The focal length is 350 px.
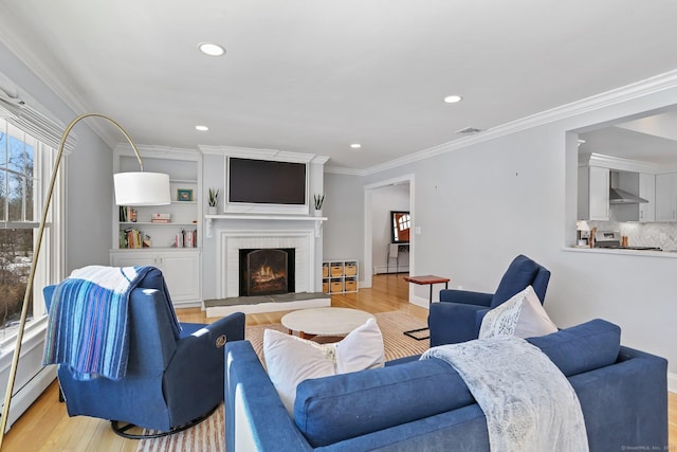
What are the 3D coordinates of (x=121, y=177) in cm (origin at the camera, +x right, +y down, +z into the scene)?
(-140, -31, 224)

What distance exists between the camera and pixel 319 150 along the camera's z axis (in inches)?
206

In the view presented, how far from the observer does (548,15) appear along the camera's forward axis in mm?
1858

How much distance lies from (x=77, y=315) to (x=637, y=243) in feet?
24.7

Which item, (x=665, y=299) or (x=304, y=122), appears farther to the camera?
(x=304, y=122)

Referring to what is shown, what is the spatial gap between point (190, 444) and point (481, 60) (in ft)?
9.81

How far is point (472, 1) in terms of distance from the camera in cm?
175

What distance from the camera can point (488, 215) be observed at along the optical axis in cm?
420

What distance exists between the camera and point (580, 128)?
3.23m

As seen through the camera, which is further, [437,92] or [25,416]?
[437,92]

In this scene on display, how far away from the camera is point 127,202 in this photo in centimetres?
227

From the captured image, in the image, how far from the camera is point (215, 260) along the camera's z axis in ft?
16.8

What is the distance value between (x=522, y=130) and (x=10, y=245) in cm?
453

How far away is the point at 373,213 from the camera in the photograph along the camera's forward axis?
8758mm

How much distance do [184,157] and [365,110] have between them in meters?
3.19

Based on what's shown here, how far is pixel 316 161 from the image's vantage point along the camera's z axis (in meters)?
5.64

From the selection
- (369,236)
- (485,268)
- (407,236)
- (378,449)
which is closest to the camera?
(378,449)

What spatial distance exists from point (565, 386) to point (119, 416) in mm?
2179

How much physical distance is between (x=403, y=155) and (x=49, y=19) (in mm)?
4431

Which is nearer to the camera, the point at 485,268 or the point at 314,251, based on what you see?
the point at 485,268

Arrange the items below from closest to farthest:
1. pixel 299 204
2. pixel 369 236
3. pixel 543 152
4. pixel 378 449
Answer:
pixel 378 449, pixel 543 152, pixel 299 204, pixel 369 236

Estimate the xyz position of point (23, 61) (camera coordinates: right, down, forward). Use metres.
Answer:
(-2.06, -1.07, 2.28)

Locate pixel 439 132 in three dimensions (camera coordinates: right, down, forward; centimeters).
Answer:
(122, -112, 420)
